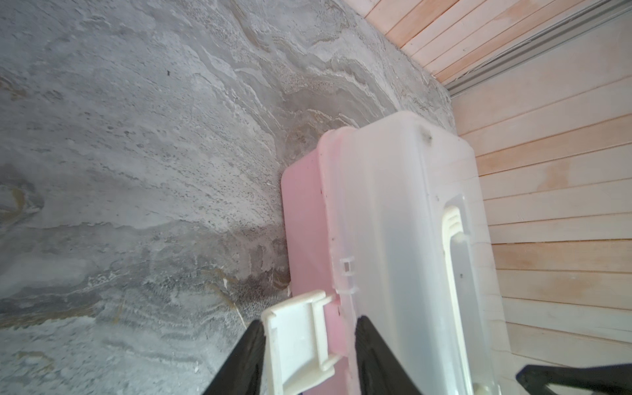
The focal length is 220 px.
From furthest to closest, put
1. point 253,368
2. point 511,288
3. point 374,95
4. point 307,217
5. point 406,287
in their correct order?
1. point 511,288
2. point 374,95
3. point 307,217
4. point 406,287
5. point 253,368

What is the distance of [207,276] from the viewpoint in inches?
6.53

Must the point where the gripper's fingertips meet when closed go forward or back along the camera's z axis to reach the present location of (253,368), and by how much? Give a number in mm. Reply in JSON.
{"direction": "back", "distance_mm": 19}

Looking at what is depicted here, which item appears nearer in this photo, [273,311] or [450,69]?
[273,311]

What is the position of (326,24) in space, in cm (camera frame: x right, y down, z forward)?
(2.4, -23.4, 30.9)

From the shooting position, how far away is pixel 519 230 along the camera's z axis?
1.950 feet

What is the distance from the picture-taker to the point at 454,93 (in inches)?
26.71

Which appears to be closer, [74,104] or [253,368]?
[253,368]

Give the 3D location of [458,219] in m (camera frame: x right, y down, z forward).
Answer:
(0.109, 0.011, 0.163)

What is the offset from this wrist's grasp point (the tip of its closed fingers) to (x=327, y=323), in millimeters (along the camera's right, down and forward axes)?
(13, 25, 56)

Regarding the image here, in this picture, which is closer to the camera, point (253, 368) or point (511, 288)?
point (253, 368)

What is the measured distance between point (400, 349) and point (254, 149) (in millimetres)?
180

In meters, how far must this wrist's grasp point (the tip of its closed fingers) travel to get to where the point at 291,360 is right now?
0.052

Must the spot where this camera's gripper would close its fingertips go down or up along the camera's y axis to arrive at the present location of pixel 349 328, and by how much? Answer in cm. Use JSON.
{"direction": "down", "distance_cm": 2.4}

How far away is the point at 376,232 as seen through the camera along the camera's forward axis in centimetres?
13.3

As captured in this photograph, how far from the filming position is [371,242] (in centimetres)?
13.5

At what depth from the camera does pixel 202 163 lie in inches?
6.91

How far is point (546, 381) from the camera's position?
0.146 meters

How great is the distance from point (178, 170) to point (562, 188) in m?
0.802

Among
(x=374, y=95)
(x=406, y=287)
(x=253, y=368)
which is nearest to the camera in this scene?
(x=253, y=368)

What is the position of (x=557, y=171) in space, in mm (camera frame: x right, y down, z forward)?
(607, -75, 541)

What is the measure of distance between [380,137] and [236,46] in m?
0.171

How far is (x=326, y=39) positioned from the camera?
0.993 feet

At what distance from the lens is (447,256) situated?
0.426 ft

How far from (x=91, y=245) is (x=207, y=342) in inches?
3.69

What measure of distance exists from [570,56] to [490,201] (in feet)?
1.147

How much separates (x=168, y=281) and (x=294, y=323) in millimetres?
90
